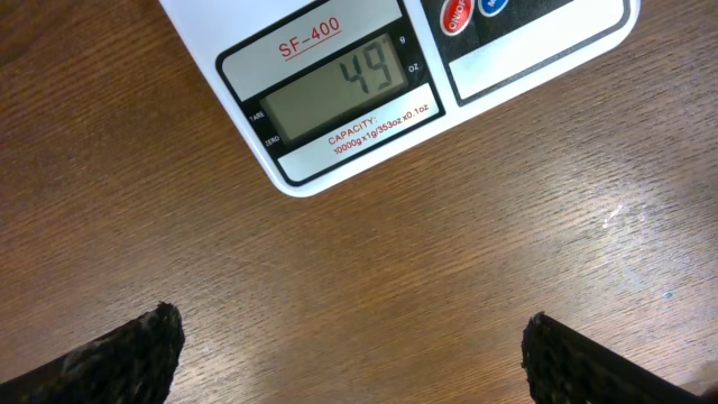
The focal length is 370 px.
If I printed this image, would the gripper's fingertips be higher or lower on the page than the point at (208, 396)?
higher
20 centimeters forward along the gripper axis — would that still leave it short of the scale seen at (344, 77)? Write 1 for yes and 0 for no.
0
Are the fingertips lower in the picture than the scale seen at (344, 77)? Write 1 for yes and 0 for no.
1
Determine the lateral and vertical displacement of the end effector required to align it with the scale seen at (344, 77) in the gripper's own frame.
left: 0.5 centimeters; up: 5.5 centimeters
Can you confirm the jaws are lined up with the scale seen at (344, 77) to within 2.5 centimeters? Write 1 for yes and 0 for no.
0
